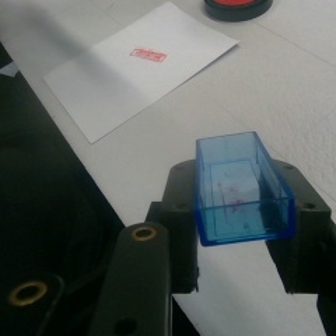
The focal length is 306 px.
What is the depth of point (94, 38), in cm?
30.6
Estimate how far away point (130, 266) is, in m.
0.060
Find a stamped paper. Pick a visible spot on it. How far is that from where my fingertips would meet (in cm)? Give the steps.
Where the fingertips would meet: at (227, 185), depth ≈ 11.2 cm
Stamped paper: at (139, 66), depth ≈ 27.3 cm
Ahead = object depth - fingertip depth = 27.3 - 11.2 = 16.1 cm
Right of the fingertips ≈ -6.7 cm
Down from the fingertips ≈ -9.7 cm
Straight-line distance = √(ahead² + right² + down²) = √(16.1² + (-6.7)² + (-9.7)²) = 20.0 cm
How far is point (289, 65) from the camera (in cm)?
24.9
